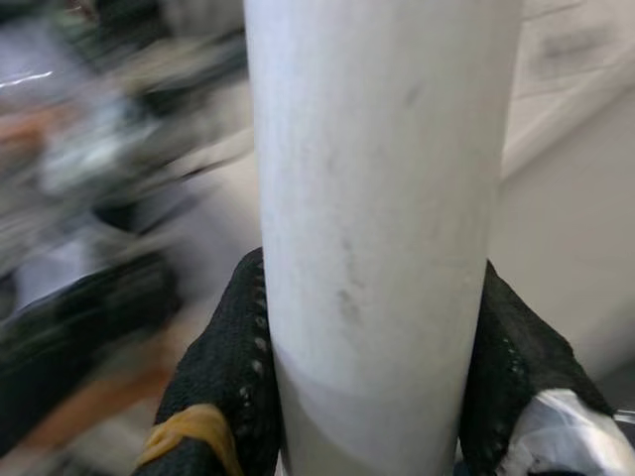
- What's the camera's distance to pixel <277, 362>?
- I'd estimate 6.4 cm.
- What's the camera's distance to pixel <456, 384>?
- I'd estimate 6.3 cm.
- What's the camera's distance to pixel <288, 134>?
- I'd estimate 5.4 cm.
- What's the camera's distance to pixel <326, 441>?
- I'd estimate 6.3 cm.
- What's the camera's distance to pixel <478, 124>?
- I'd estimate 5.6 cm.
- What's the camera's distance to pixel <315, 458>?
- I'd estimate 6.5 cm.
